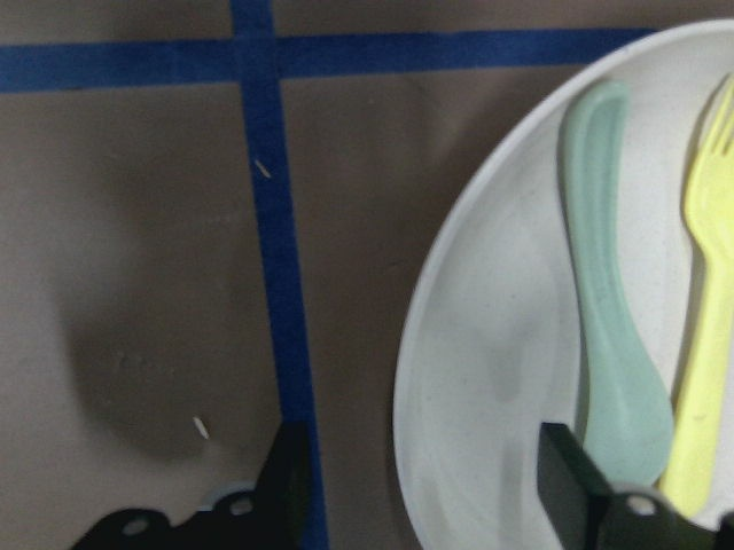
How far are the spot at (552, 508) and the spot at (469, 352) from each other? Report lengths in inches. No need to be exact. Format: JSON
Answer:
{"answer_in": 2}
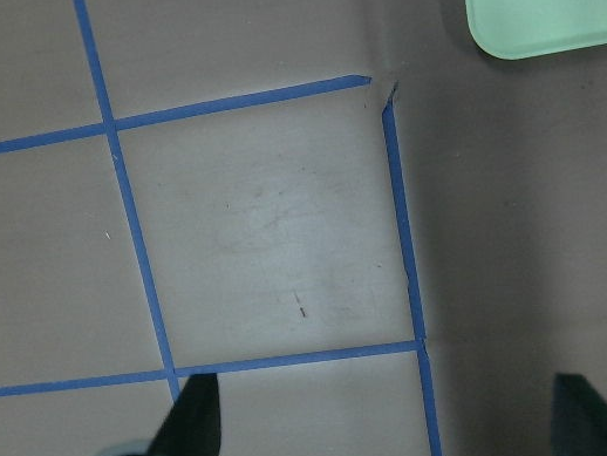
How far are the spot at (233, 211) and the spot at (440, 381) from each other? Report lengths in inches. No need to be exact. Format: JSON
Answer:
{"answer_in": 10}
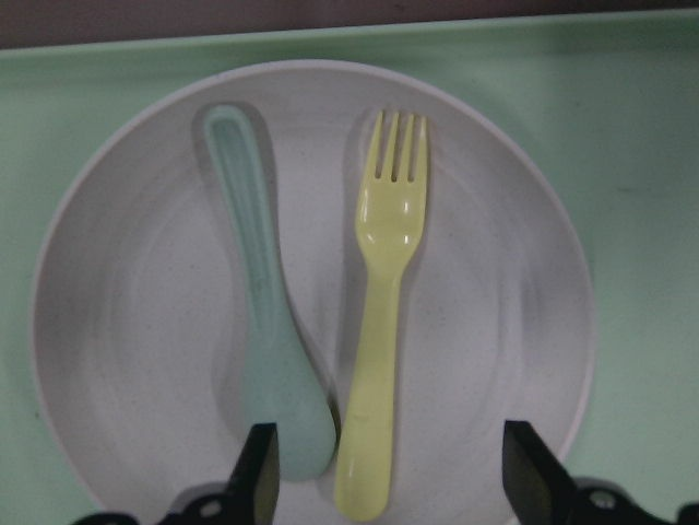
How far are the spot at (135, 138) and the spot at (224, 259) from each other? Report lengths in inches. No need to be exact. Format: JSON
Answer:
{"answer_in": 2}
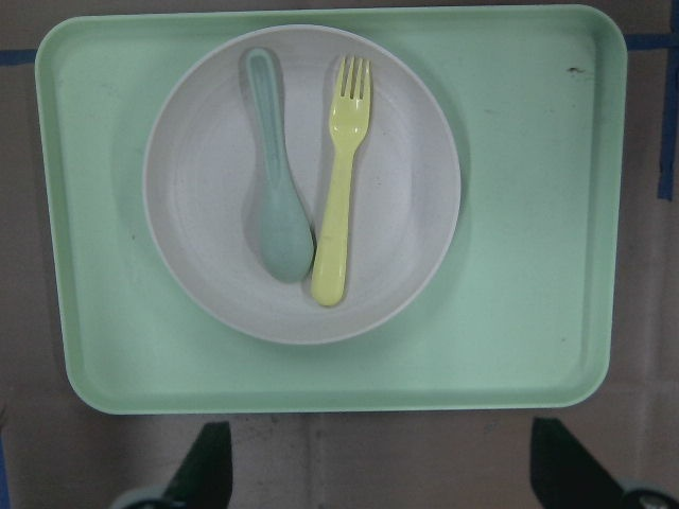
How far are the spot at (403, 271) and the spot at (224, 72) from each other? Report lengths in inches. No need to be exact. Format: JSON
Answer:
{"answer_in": 7}
